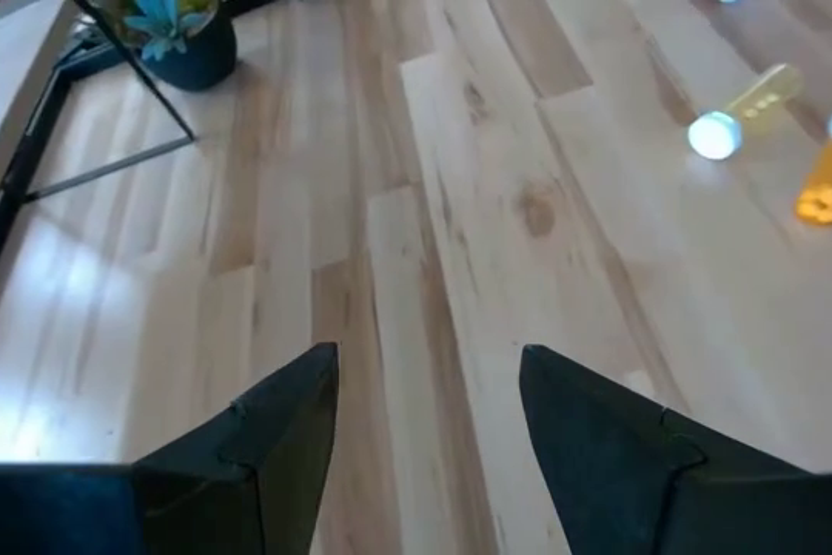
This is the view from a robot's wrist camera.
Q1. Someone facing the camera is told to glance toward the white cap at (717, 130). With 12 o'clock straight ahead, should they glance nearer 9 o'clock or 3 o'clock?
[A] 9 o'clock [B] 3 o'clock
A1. A

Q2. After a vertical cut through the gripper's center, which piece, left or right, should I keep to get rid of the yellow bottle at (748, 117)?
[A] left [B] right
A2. A

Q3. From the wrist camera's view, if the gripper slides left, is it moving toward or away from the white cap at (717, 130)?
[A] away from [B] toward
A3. A

